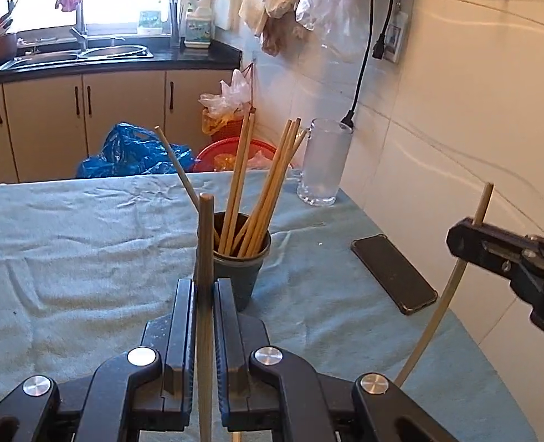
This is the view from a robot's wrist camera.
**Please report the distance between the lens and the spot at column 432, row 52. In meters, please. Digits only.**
0.571

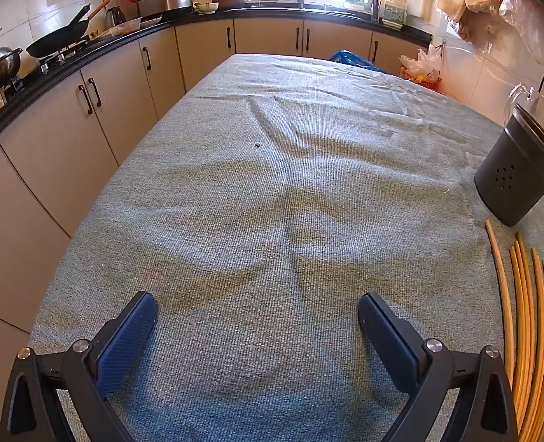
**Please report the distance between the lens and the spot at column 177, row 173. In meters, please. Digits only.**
0.164

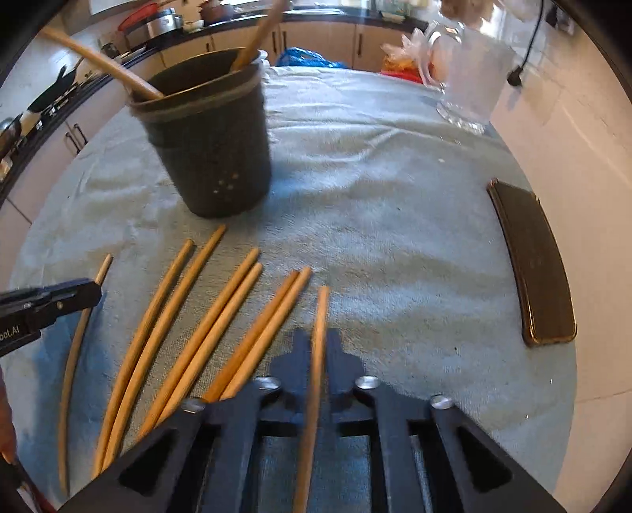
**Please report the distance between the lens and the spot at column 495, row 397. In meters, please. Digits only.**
0.107

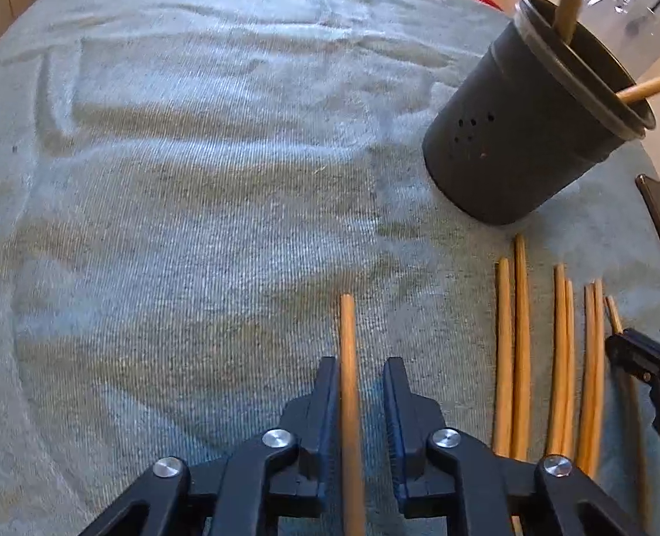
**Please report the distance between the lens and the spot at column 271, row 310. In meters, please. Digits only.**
0.132

